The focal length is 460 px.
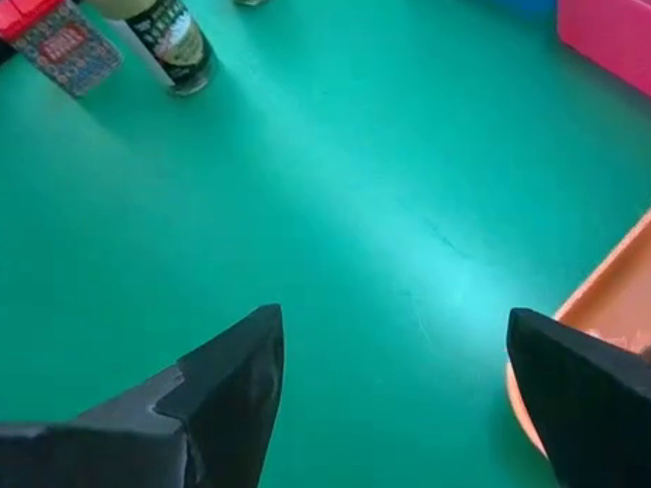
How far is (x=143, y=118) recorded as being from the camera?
444 mm

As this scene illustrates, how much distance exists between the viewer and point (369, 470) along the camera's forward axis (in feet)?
0.893

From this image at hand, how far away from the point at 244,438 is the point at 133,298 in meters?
0.320

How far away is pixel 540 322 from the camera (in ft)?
0.306

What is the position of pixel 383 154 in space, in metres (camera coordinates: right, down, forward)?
(0.045, -0.069, 0.355)

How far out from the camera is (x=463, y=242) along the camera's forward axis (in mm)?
310

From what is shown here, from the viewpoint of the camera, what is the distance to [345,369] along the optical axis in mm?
300

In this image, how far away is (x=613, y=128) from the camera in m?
0.311

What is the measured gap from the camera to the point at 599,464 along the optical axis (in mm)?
72

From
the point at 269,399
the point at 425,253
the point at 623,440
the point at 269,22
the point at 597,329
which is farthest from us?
the point at 269,22

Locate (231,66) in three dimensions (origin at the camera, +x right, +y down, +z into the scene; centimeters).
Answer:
(-8.7, -16.6, 43.9)

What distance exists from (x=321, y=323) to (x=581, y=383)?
247mm

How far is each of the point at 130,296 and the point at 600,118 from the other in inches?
14.72

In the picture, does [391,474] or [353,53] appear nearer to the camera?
[391,474]

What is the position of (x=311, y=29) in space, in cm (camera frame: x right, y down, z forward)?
(-1.3, -19.9, 43.0)

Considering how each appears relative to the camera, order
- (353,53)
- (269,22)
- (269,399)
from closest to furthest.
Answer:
(269,399) → (353,53) → (269,22)

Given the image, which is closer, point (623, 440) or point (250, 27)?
point (623, 440)

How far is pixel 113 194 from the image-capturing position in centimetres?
41.7

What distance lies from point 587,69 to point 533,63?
0.039 meters

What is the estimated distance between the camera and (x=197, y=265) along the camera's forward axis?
0.363 m

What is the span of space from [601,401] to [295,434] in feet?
0.819

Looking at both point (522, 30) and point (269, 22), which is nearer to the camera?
point (522, 30)

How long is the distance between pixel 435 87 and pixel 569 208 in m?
0.143
